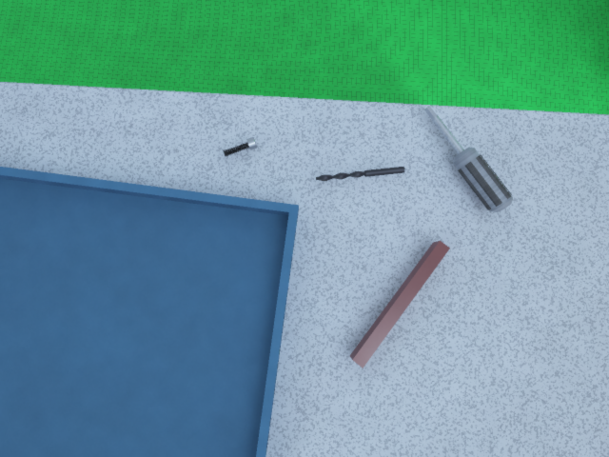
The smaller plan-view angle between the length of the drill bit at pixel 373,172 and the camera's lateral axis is 6°.
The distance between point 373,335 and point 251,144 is 173 millimetres.
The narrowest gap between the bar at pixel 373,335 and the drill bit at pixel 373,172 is 60 millimetres.
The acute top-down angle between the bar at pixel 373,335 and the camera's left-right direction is 52°.
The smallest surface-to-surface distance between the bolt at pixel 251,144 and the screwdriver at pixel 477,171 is 138 millimetres.
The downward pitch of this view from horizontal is 82°.
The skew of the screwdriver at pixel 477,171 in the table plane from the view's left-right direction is 55°.
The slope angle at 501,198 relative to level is 9°.
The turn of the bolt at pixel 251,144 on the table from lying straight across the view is 22°.
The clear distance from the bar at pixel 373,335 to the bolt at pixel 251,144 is 157 millimetres.
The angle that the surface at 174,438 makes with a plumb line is 90°.
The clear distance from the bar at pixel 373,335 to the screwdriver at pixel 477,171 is 46 millimetres.
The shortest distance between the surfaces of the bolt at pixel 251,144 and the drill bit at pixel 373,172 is 53 millimetres.
